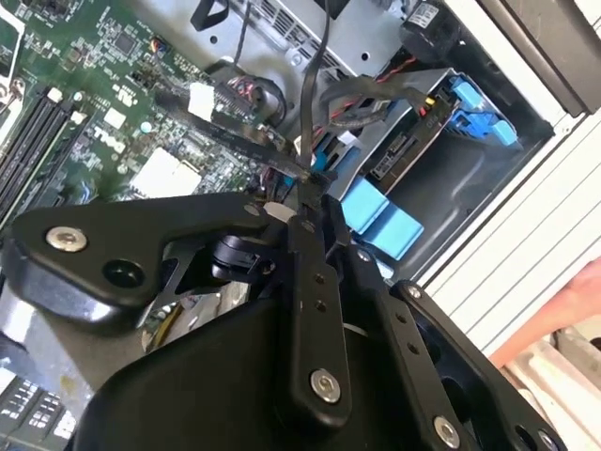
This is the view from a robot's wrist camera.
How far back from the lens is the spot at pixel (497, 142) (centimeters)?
23 cm.
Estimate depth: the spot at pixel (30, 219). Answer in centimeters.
7 cm.
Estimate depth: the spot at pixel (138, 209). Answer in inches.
3 in.
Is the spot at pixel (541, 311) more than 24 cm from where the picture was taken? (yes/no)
Yes.
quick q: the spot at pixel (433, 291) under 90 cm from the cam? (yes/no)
Yes.
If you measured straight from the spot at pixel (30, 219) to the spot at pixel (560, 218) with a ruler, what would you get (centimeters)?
50 cm.
